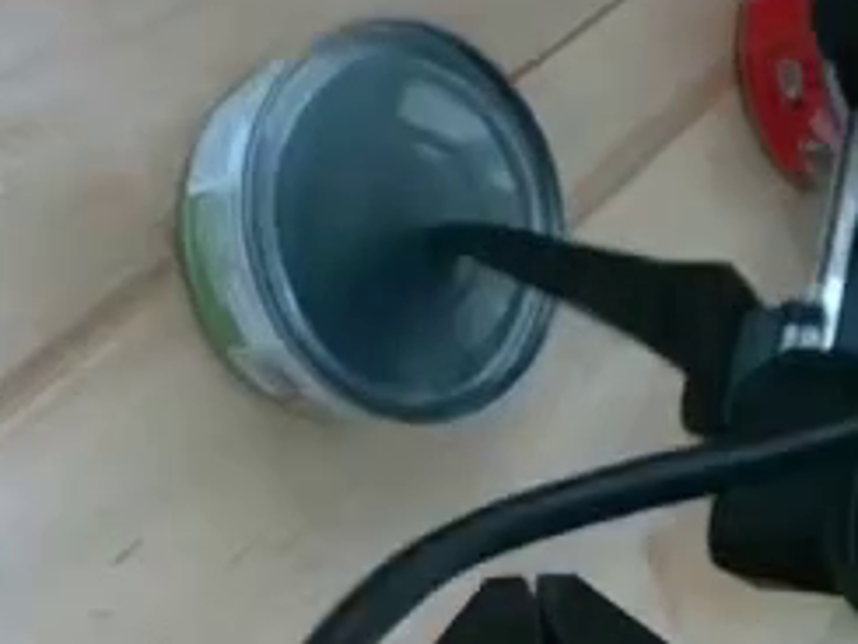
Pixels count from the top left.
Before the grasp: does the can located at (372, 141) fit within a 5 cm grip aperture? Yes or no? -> No.
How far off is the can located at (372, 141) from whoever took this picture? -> 0.232 m.
